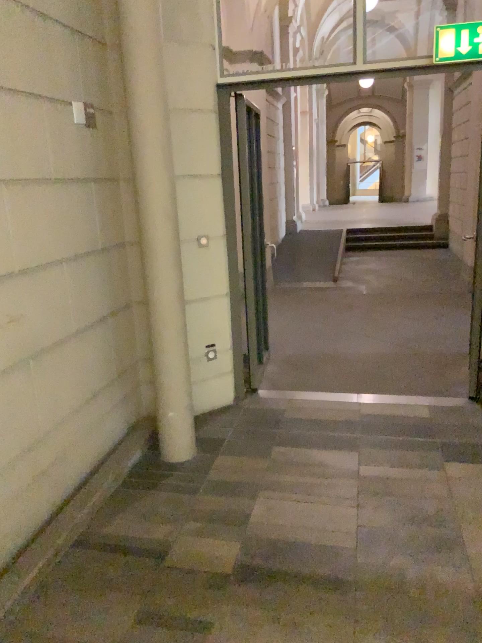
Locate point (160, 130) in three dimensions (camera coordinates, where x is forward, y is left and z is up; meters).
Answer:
(2.83, 0.42, 0.97)

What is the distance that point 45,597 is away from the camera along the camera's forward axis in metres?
2.12

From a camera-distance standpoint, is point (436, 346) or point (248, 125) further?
point (436, 346)

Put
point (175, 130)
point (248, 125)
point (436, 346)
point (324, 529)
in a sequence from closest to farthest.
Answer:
point (324, 529) < point (175, 130) < point (248, 125) < point (436, 346)

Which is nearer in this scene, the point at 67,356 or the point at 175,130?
the point at 67,356

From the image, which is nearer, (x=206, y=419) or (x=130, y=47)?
(x=130, y=47)

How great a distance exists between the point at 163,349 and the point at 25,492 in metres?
0.99

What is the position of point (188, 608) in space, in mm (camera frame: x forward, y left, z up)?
(2035, 196, -1112)

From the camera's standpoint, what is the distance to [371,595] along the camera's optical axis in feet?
6.77

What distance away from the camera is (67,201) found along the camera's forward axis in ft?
9.10

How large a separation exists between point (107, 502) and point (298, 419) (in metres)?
1.39

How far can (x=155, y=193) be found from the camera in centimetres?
279

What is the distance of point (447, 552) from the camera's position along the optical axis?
7.43 feet

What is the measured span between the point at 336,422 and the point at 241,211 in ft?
5.23

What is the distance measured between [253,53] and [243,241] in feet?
4.01

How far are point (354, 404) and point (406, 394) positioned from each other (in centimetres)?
43

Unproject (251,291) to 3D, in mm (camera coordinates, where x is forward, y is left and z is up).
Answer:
(3971, -82, 171)

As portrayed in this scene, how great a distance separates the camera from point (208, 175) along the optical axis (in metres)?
3.47

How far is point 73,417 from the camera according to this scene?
2861mm

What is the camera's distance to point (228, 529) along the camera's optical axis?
2.48 meters

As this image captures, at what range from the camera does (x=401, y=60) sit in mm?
3197

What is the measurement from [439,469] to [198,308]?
173cm

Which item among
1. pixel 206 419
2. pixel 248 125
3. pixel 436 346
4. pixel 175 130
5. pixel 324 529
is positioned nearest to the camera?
pixel 324 529
